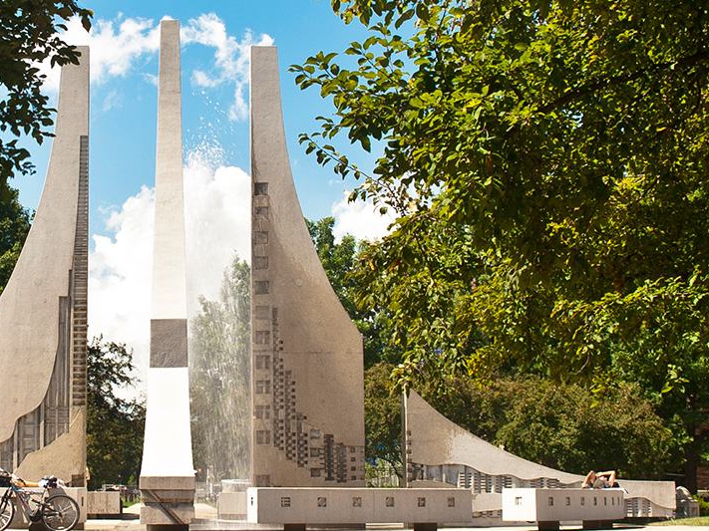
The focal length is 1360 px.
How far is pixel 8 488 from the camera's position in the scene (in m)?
17.2

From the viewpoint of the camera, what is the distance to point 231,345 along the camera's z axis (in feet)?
77.0

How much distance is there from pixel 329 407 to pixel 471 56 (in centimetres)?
1097

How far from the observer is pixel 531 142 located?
1091 cm

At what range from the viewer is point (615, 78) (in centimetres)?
1132

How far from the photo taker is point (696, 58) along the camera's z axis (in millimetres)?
11170

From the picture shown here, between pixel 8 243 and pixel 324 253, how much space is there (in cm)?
1100

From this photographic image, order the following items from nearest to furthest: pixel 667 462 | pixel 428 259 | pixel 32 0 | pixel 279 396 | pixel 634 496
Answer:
pixel 32 0, pixel 428 259, pixel 279 396, pixel 634 496, pixel 667 462

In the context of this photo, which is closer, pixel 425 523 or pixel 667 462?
pixel 425 523

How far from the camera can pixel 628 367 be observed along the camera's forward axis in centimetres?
1677

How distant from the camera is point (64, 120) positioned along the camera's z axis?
23670 millimetres

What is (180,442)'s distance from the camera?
67.7 ft

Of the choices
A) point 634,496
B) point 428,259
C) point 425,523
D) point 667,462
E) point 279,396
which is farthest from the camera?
point 667,462

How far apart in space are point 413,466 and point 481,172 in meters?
14.7

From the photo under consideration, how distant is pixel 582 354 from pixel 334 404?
29.3 ft

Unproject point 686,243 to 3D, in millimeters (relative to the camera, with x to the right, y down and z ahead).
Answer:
(3213, -215, 13789)

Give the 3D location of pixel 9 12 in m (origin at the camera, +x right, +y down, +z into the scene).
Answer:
(-2.70, -1.98, 10.37)

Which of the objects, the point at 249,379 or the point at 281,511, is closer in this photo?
the point at 281,511

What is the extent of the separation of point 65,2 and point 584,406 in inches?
878

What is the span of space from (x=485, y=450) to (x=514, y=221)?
1462 cm

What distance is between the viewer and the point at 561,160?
37.3 feet

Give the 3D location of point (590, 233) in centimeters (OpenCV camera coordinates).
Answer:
(221, -30, 1328)

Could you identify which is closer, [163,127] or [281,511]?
[281,511]
